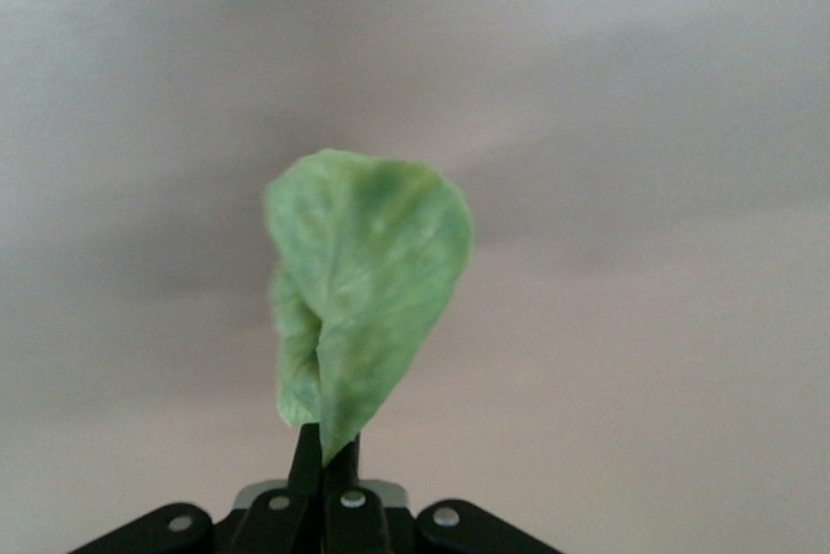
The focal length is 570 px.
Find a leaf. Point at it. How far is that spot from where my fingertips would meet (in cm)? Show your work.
Where the fingertips would meet: at (330, 451), depth ≈ 16.4 cm
Leaf: at (372, 235), depth ≈ 14.6 cm
Ahead = object depth − fingertip depth = 14.6 − 16.4 = -1.8 cm
Right of the fingertips ≈ 1.2 cm
Down from the fingertips ≈ -6.2 cm
Distance = √(ahead² + right² + down²) = √((-1.8)² + 1.2² + (-6.2)²) = 6.6 cm
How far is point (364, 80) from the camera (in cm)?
24.4
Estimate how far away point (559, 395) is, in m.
0.33
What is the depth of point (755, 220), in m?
0.26
